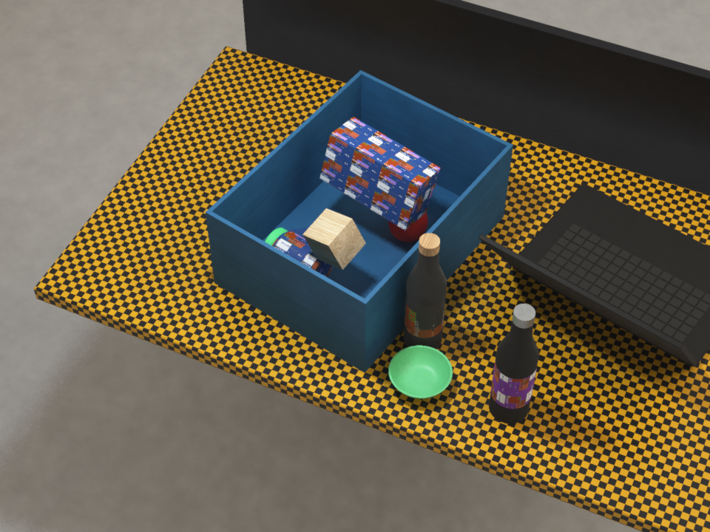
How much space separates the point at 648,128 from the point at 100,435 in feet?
4.448

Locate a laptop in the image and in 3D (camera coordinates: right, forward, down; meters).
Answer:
[623, 271], at (0.435, 2.098, 0.009)

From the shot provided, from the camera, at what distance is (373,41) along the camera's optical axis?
7.985 feet

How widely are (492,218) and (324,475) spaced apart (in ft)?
2.875

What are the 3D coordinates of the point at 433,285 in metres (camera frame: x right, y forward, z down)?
(0.115, 1.894, 0.029)

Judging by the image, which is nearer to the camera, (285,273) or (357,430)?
(285,273)

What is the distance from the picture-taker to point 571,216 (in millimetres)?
2176

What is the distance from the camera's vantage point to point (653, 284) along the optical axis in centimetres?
208.3

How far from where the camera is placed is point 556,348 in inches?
79.34

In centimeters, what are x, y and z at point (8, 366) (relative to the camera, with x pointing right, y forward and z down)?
(-79.1, 296.2, 23.0)

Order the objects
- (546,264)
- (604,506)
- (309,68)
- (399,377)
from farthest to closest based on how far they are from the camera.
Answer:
(309,68) → (546,264) → (399,377) → (604,506)

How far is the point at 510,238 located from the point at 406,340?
286mm

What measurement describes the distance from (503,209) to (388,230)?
7.68 inches

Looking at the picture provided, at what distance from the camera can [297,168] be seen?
2.136m

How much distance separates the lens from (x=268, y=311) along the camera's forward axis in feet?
6.718

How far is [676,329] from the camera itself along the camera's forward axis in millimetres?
2024

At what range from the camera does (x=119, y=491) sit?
2.754 metres

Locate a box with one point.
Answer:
[379,173]

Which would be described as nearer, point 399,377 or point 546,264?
point 399,377
